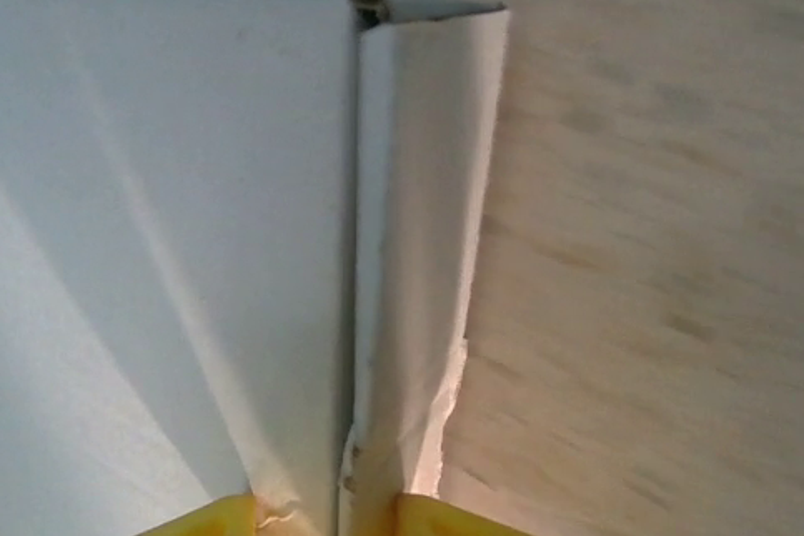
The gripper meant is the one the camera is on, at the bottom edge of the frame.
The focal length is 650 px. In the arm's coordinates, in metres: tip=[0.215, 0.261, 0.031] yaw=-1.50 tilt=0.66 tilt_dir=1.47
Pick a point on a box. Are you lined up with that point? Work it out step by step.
Box: at (129, 240)
Where the gripper would land if lowered straight down: (328, 531)
Error right in the picture ≈ -0.026 m
Error up in the picture ≈ 0.041 m
Picture right, in the arm's axes = (cos(yaw), sin(yaw)) = (cos(-1.50), sin(-1.50)) = (0.071, -0.997)
Picture up, in the arm's axes = (-sin(yaw), cos(yaw)) = (0.997, 0.071)
Move = error right · picture right + error up · picture up = -0.026 · (0.071, -0.997) + 0.041 · (0.997, 0.071) = (0.039, 0.029) m
New position = tip + move = (0.215, 0.261) + (0.039, 0.029) = (0.254, 0.290) m
Distance to move = √(0.039² + 0.029²) = 0.049 m
Lined up (within 0.02 m)? 0.049 ≥ 0.02, so no
